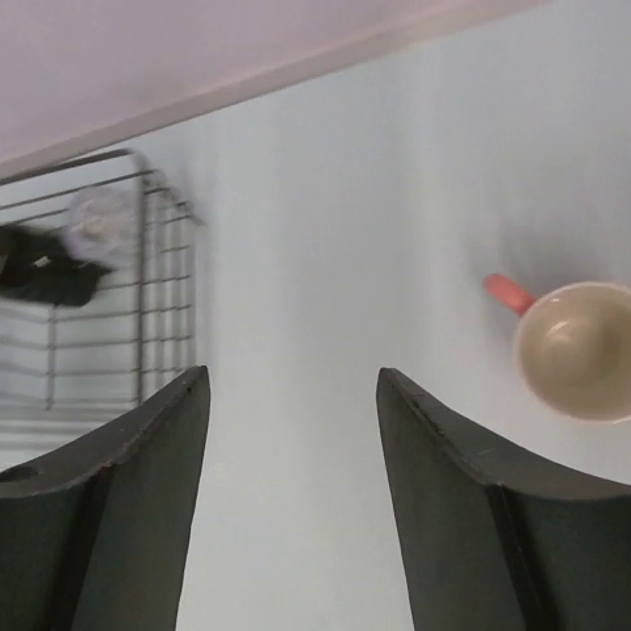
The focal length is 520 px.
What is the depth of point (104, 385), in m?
0.57
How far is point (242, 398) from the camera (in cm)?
49.2
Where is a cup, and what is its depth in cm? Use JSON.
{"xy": [596, 349], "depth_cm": 36.7}
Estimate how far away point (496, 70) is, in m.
0.42
